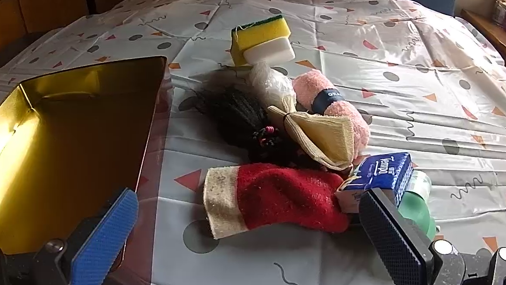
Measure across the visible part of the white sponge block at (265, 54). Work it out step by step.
True span ≈ 5.6 cm
Opposite edges: (246, 60), (291, 46)
Span in the image = √((291 - 246)² + (60 - 46)²) = 47 px
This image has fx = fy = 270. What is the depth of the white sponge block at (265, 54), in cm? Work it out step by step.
Depth = focal length · true span / span in the image = 270 · 5.6 / 47 = 32.2 cm
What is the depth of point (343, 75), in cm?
40.0
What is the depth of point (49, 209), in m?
0.202
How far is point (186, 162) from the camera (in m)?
0.260
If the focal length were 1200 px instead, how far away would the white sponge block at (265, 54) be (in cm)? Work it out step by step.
Depth = focal length · true span / span in the image = 1200 · 5.6 / 47 = 143.0 cm
